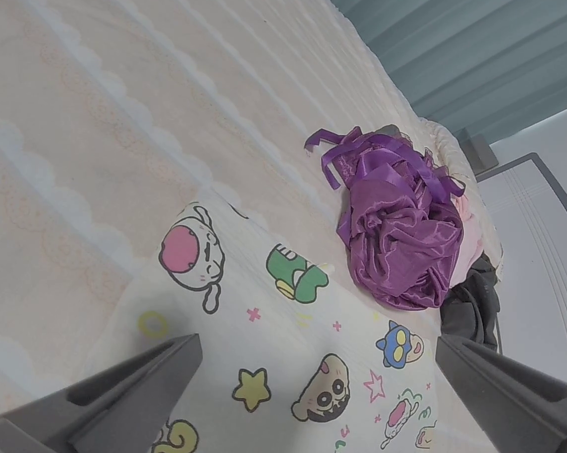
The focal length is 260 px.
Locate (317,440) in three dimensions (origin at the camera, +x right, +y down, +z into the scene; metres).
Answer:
(0.015, 0.120, 0.119)

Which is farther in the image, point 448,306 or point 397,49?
point 397,49

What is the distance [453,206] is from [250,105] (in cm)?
28.9

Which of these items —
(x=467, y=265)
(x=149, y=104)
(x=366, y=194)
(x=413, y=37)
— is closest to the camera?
(x=149, y=104)

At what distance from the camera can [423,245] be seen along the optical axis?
0.834ft

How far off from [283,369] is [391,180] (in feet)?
0.729

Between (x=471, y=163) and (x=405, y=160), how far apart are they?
4.269 ft

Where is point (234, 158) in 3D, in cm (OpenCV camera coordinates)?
(-4.0, -5.4, 20.5)

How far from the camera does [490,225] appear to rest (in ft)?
2.346

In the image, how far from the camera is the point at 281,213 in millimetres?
220

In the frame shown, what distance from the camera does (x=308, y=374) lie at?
0.133 metres

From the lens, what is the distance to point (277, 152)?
0.801ft

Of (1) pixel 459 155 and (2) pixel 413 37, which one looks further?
(2) pixel 413 37

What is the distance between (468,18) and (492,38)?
16.6 centimetres

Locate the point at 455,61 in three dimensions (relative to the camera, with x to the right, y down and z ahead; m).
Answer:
(0.872, -0.862, 1.002)

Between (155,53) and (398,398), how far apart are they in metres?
0.347

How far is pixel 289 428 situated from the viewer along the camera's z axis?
0.113 m

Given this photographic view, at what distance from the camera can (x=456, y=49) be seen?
958 millimetres

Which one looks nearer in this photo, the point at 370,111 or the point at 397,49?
the point at 370,111

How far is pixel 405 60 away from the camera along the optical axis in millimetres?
1102

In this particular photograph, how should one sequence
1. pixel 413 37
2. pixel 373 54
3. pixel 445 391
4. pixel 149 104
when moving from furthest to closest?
pixel 413 37, pixel 373 54, pixel 445 391, pixel 149 104

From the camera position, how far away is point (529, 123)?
1046mm

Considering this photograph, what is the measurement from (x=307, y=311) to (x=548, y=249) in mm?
1068
